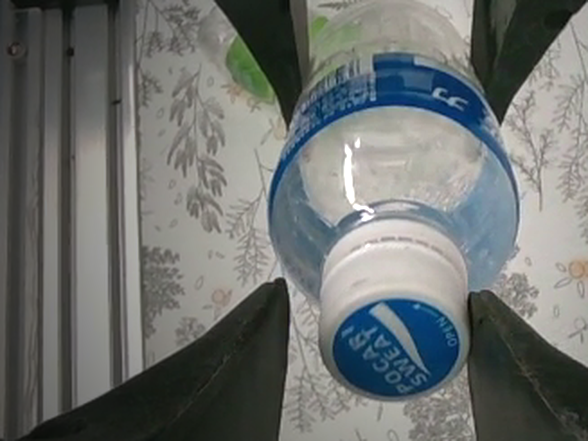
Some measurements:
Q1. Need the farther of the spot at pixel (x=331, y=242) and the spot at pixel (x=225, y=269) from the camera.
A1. The spot at pixel (x=225, y=269).

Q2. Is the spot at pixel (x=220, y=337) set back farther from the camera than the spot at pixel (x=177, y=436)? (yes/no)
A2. Yes.

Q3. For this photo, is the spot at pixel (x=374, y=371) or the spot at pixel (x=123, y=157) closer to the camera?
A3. The spot at pixel (x=374, y=371).

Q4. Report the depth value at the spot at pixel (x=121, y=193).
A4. About 450 mm.

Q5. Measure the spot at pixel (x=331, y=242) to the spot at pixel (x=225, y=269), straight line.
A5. About 271 mm.

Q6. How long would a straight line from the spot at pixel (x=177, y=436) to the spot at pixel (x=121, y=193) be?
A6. About 387 mm.

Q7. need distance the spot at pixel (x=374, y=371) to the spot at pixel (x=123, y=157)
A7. About 348 mm.

